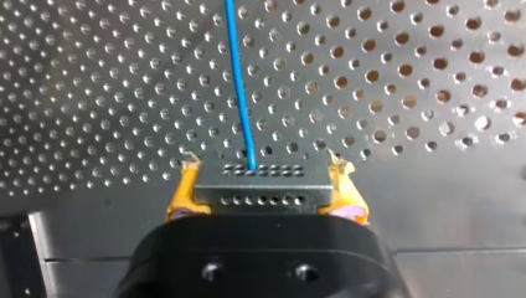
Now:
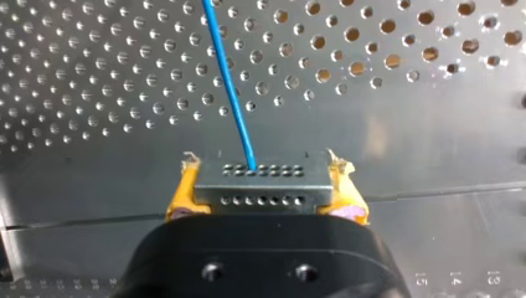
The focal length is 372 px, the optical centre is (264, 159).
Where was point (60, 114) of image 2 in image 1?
[102, 160]
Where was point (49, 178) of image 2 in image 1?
[88, 216]
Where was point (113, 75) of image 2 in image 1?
[155, 128]
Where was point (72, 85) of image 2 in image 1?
[116, 134]
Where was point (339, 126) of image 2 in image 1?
hidden
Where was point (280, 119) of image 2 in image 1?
hidden
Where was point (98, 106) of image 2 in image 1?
[140, 154]
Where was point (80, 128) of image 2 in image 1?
[121, 173]
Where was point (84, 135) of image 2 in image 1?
[124, 180]
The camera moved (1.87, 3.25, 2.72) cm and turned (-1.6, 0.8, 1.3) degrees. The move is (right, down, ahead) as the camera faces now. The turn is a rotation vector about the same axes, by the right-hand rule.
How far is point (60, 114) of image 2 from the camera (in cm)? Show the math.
Match in image 1: (102, 160)
Lens distortion: small
Corrected for the turn = (102, 160) rotated by (1.6, -0.8, -1.3) degrees = (96, 153)
Shift in y = 153 - 114 = 39 px
Pixels from centre = 153 - 159 = -6 px
Depth = (focal length × move down - pixels from centre × move ahead) / shift = (372 × 3.25 - (-6) × 2.72) / 39 = (1209 - (-16.32)) / 39 = 1225.32 / 39 = 31.4 cm
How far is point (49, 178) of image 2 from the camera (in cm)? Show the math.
Match in image 1: (88, 216)
Lens distortion: small
Corrected for the turn = (88, 216) rotated by (1.6, -0.8, -1.3) degrees = (84, 210)
Shift in x = 84 - 49 = 35 px
Pixels from centre = 84 - 264 = -180 px
Depth = (focal length × move right - pixels from centre × move ahead) / shift = (372 × 1.87 - (-180) × 2.72) / 35 = (695.64 - (-489.6)) / 35 = 1185.24 / 35 = 33.9 cm
